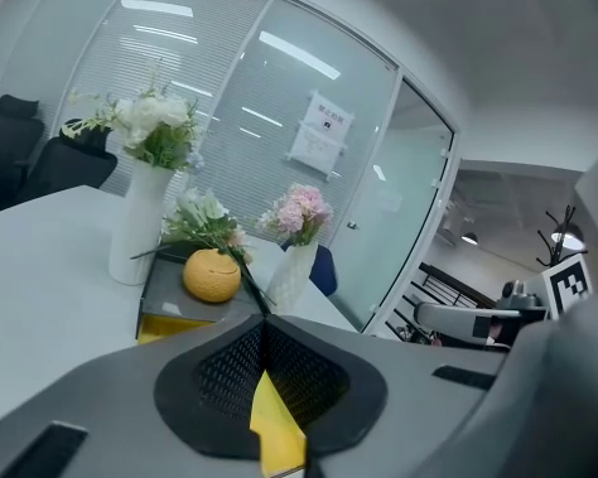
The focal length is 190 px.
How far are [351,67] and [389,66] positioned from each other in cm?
40.0

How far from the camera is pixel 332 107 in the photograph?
111.3 cm

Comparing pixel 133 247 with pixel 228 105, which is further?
pixel 228 105

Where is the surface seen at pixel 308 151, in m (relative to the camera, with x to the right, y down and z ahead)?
(0.074, -0.559, 1.161)

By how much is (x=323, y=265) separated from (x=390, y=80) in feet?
4.99

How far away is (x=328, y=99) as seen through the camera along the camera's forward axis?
1090 mm

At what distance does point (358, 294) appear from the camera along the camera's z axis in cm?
206.9

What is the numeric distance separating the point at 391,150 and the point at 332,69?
3.939 ft

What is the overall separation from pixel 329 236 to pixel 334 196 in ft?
0.98

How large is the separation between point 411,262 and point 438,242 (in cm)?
316.0

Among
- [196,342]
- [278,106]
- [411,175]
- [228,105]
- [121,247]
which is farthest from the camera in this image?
[411,175]

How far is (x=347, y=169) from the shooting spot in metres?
1.30

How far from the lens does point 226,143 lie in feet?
3.22

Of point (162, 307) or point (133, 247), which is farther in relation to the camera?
point (133, 247)

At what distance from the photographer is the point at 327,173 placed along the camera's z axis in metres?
1.25

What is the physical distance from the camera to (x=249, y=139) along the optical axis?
1.02 m

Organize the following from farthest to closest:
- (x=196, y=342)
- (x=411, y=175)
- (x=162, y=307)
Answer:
(x=411, y=175) > (x=162, y=307) > (x=196, y=342)

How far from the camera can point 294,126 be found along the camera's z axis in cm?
108.2

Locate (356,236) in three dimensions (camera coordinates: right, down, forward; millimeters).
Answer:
(657, -24, 2190)

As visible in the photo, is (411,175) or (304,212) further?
(411,175)

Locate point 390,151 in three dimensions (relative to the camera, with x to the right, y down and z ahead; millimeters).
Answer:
(1036, -930, 1932)

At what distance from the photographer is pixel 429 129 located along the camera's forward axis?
168.7 centimetres

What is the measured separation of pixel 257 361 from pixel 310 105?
134.1 cm
